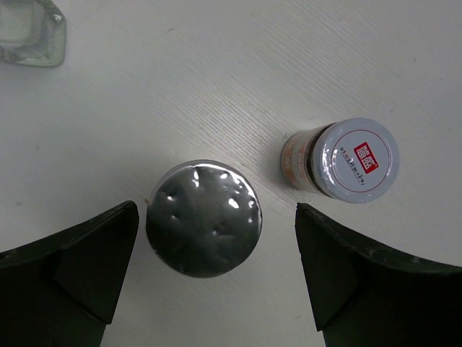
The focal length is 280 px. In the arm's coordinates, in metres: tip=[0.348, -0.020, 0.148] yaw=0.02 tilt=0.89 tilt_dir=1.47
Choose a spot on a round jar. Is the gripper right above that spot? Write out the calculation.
Round jar: pixel (345, 160)
Where the gripper would land: (215, 208)
Error right in the image ≈ 0.094 m
Error up in the image ≈ 0.028 m
Image right, in the arm's axes = (cos(yaw), sin(yaw)) = (cos(0.02), sin(0.02)) = (1.000, 0.020)
Image up, in the arm's axes = (-sin(yaw), cos(yaw)) = (-0.020, 1.000)
Move = error right * image right + error up * image up = 0.094 * (1.000, 0.020) + 0.028 * (-0.020, 1.000) = (0.093, 0.030) m
Target = tip + move = (0.348, -0.020) + (0.093, 0.030) = (0.441, 0.010) m
Length of the move = sqrt(0.093^2 + 0.030^2) = 0.098 m
Lined up (within 0.02 m)? 0.098 >= 0.02, so no
